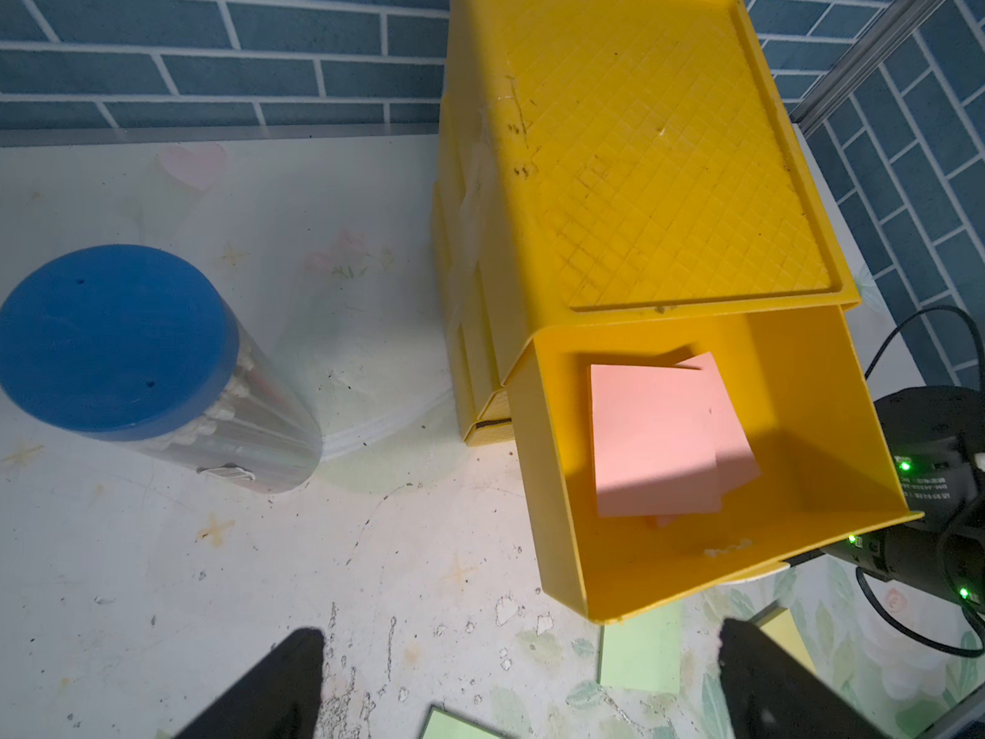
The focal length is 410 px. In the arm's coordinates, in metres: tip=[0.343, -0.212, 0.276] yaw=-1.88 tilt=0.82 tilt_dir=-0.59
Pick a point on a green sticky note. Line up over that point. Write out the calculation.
Green sticky note: pixel (643, 642)
Going straight down, the gripper lands at: (429, 566)
Gap right in the image ≈ 0.188 m
Gap up in the image ≈ -0.064 m
Image right, in the arm's axes = (cos(yaw), sin(yaw)) = (cos(-1.88), sin(-1.88)) = (-0.304, -0.953)
Image up, in the arm's axes = (-sin(yaw), cos(yaw)) = (0.953, -0.304)
Move = gap right × image right + gap up × image up = 0.188 × (-0.304, -0.953) + (-0.064) × (0.953, -0.304) = (-0.118, -0.160) m
Goal = tip + move = (0.343, -0.212) + (-0.118, -0.160) = (0.225, -0.372) m
Distance to move = √((-0.118)² + (-0.160)²) = 0.199 m
Already lined up (within 0.02 m)? 0.199 ≥ 0.02, so no
